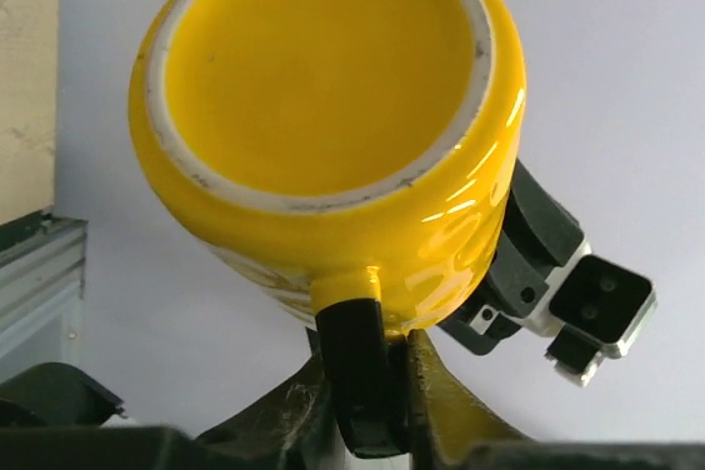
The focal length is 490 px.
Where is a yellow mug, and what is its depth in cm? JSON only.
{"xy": [326, 99], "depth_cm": 9.6}
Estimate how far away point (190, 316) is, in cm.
61.3
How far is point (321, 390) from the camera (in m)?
0.10
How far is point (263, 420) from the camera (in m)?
0.08
